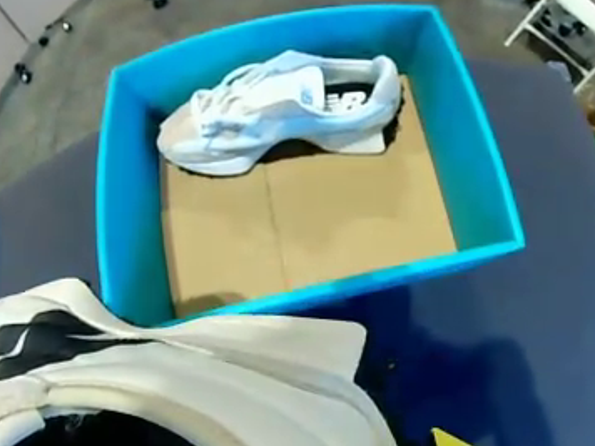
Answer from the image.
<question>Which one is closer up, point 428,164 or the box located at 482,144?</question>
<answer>The box located at 482,144.</answer>
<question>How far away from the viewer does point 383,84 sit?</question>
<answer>33.1 cm.</answer>
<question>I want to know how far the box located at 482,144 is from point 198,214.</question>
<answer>32.9 cm.</answer>
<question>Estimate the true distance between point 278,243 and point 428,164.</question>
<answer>21.1 cm.</answer>
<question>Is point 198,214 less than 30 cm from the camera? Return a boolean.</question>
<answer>False</answer>
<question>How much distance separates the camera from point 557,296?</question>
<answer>37.0 cm.</answer>
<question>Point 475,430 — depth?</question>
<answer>33.5 cm.</answer>
